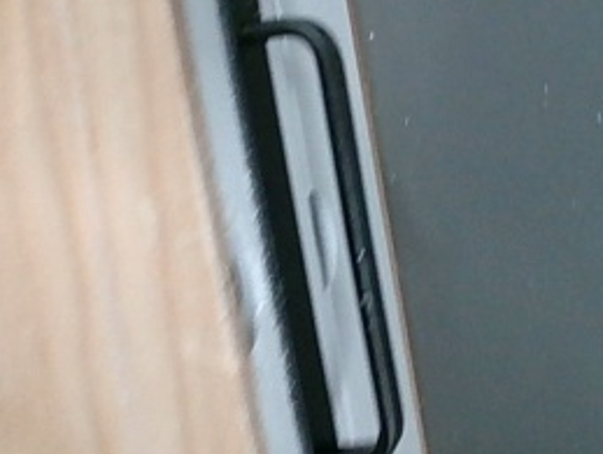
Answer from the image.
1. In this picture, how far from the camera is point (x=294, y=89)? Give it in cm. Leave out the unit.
33.6
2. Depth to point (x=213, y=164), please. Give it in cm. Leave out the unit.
28.2
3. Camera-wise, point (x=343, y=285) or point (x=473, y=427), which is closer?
point (x=343, y=285)
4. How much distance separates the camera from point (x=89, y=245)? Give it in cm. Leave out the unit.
29.1
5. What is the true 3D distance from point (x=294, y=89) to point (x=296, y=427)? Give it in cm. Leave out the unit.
12.3
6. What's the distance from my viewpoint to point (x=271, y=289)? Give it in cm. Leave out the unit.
31.3
